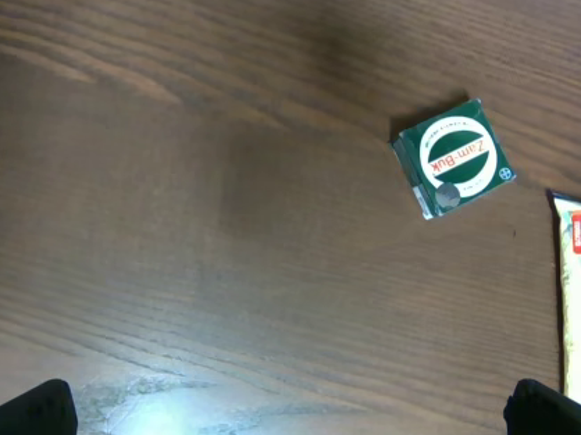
distance camera the green packet seen at column 448, row 150
[m] -> 0.306 m
check: width of the green packet seen at column 448, row 150 < 0.1 m? Write 1 for yes and 0 for no. -> 1
